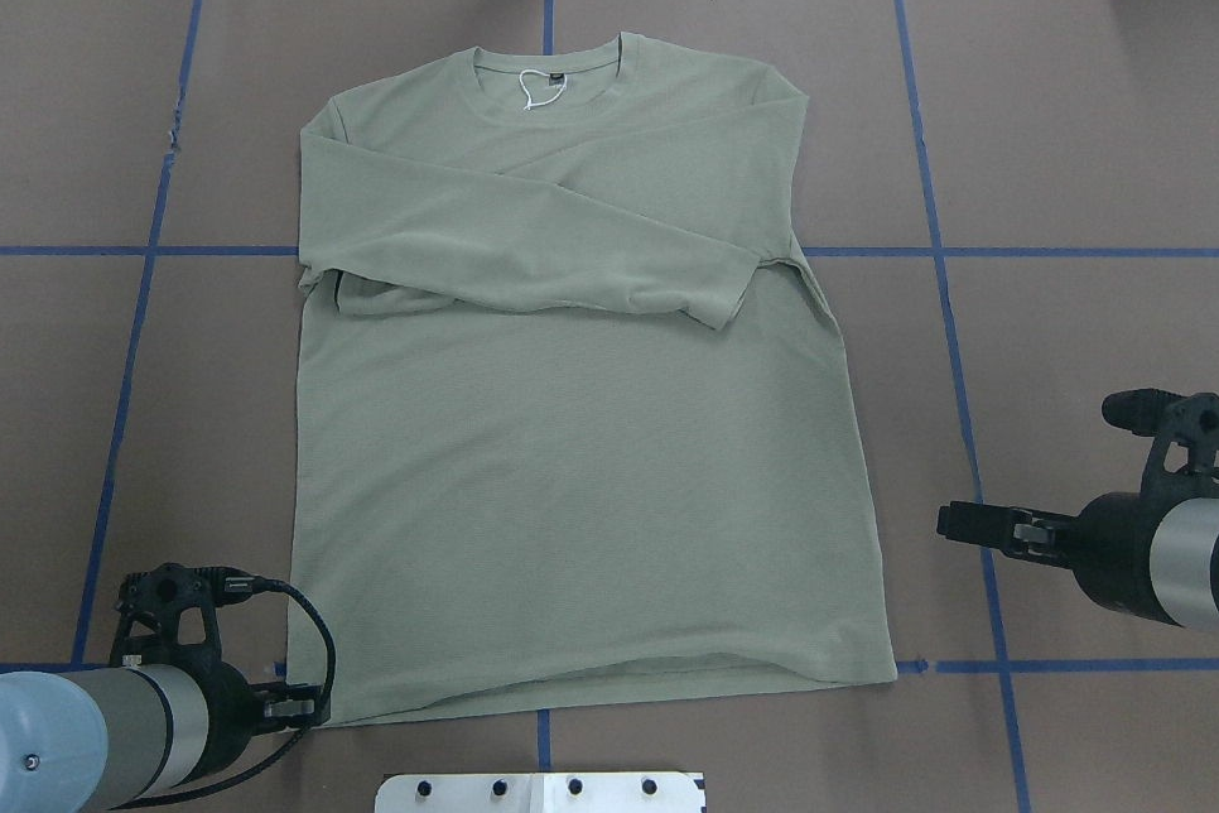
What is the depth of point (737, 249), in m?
0.892
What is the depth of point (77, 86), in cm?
96.8
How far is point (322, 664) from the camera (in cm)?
75.0
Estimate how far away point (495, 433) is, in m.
0.829
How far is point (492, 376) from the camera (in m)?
0.849
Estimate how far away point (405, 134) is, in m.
0.942
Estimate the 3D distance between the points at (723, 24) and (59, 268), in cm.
75.5
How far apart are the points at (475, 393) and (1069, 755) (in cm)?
59.8
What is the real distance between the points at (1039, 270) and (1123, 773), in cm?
46.3
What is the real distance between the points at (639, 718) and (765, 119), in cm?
61.3
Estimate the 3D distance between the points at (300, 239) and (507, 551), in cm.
37.7
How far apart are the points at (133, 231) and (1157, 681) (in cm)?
104.5
